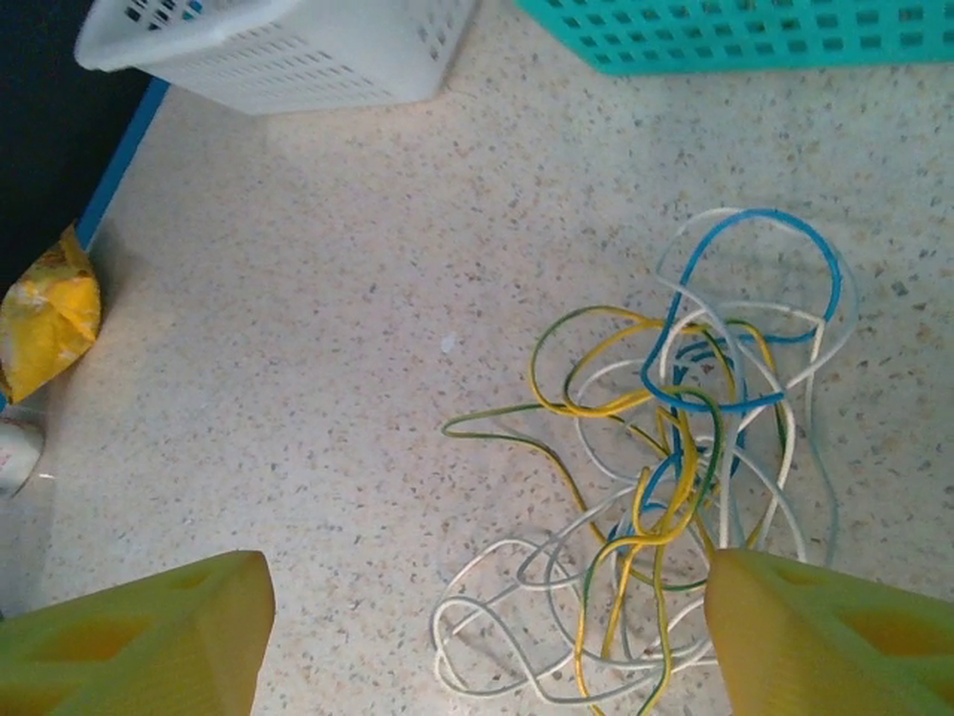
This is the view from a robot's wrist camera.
Q: Moving the white basket at x=257, y=55 toward the teal basket at x=620, y=36: is that a move to the left or to the right in this view?
[A] left [B] right
A: B
Q: Would a 0.18 metres forward shift leave the gripper's fingertips beyond the white basket at x=257, y=55?
[A] No [B] Yes
A: A
Q: Gripper should avoid the white basket at x=257, y=55. Up or down in the image?
[A] up [B] down
A: B
